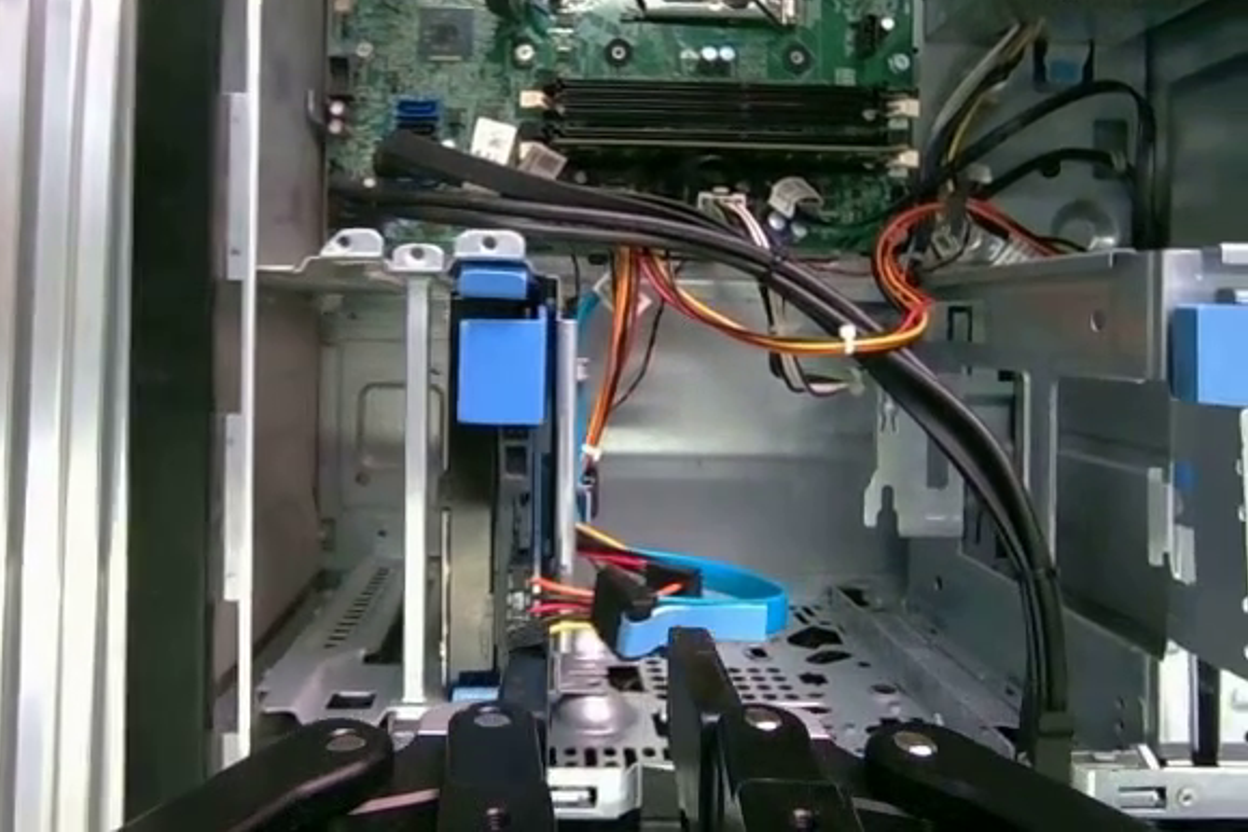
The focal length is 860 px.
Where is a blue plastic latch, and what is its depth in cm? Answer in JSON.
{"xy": [1210, 335], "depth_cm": 20.2}
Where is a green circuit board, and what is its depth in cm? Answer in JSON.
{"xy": [414, 29], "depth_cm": 35.2}
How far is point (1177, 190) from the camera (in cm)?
34.7
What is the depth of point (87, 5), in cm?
36.9
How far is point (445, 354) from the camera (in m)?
0.22
